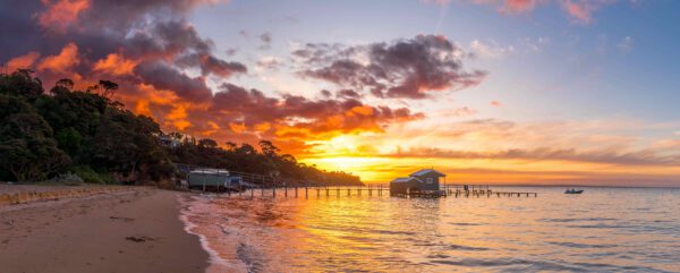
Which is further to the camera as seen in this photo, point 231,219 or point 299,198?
point 299,198

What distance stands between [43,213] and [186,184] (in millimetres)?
63777

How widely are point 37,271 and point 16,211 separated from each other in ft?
41.6

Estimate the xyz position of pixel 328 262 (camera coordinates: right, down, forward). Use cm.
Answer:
(-38, 407, 1359)

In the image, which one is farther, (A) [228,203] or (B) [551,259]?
(A) [228,203]

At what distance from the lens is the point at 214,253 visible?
502 inches

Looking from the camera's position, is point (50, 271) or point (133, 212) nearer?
point (50, 271)

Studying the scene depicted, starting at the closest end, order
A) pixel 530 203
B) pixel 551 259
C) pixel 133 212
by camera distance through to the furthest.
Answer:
pixel 551 259 < pixel 133 212 < pixel 530 203

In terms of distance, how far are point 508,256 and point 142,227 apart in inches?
563

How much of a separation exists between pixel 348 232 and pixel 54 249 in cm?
1487

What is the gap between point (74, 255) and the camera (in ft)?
30.3

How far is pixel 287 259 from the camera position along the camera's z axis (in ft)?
44.2

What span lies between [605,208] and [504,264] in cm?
5336

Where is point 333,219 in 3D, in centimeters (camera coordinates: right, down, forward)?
(-47, 621, 3155)

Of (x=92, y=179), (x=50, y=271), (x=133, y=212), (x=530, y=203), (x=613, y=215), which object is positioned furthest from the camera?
(x=530, y=203)

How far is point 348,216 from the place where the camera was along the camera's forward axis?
34406 mm

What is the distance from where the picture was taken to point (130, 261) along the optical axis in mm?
9445

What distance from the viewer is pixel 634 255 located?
18688 mm

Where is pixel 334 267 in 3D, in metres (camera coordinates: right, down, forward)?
(-0.15, 3.99, 12.74)

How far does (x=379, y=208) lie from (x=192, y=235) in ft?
109

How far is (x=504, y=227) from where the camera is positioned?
29250 millimetres

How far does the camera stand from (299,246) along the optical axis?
54.9ft

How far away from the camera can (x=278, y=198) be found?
240ft
